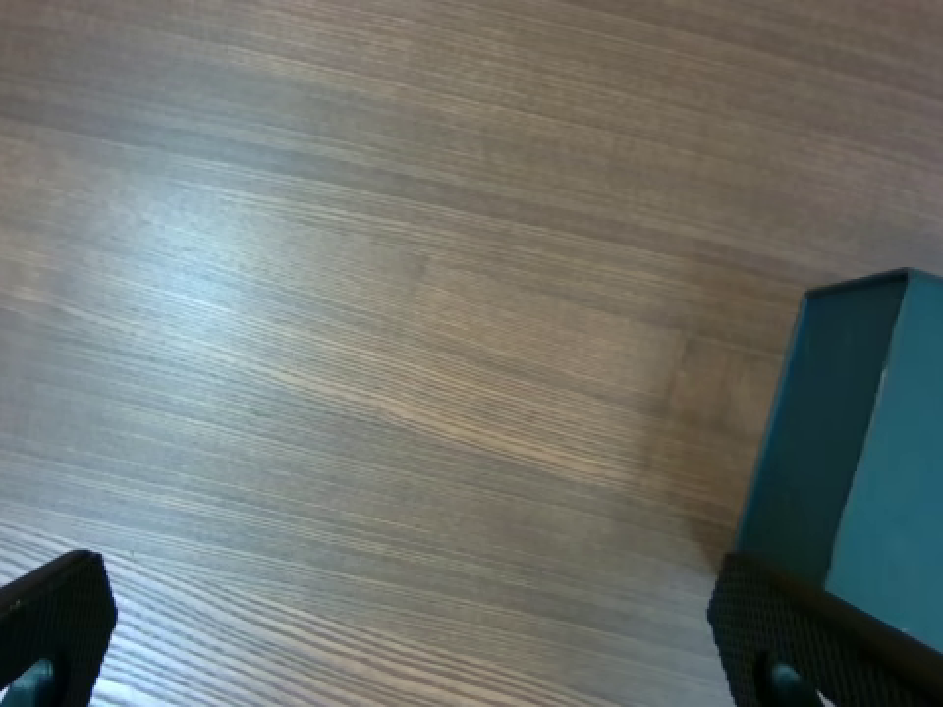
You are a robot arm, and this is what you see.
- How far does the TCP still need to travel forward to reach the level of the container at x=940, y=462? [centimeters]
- Approximately 18cm
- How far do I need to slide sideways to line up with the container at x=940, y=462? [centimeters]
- Right: 25cm
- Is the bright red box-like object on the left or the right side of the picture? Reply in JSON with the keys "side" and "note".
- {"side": "right", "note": "The box-like object is dark teal, not bright red."}
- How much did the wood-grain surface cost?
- The photo can't show what the surface cost.
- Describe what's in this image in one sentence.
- A brown wood-grain surface with a glare of light on the left, a dark teal box-like object partly in view on the right, and two black ridged gripper fingers at the bottom corners.
